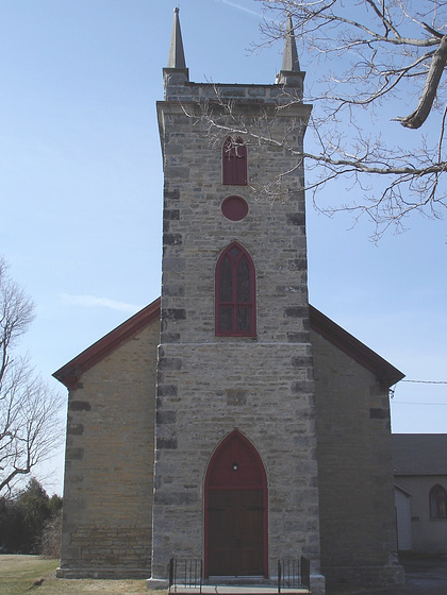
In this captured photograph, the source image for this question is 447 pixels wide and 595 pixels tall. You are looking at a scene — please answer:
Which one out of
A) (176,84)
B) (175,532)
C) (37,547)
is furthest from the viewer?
(37,547)

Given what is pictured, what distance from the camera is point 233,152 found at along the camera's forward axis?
57.0ft

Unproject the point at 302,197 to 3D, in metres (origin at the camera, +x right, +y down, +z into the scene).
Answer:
(1.96, -2.48, 17.21)

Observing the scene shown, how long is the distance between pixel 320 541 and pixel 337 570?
0.77 m

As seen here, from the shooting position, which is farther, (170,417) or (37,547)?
(37,547)

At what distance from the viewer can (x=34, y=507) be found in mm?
30962

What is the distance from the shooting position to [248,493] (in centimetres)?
1535

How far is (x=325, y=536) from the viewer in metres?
17.4

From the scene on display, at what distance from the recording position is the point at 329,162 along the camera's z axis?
8.49 metres

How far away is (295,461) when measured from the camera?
15.4 meters

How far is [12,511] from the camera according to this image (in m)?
31.2

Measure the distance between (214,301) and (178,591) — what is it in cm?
626

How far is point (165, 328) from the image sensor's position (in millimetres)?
16034

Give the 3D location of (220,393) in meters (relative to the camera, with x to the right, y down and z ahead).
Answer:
(-0.06, 2.16, 15.66)

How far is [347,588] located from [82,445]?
23.6ft

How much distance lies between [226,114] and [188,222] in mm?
3030

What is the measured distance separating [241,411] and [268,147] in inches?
258

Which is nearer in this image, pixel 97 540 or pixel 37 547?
pixel 97 540

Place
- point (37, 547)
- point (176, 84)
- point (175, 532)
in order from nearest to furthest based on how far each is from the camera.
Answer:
point (175, 532)
point (176, 84)
point (37, 547)

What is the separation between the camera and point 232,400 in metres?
15.6

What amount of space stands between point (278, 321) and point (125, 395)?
14.9ft

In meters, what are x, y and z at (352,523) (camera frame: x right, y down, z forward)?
(3.25, 5.68, 17.52)

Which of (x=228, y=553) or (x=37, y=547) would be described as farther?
(x=37, y=547)
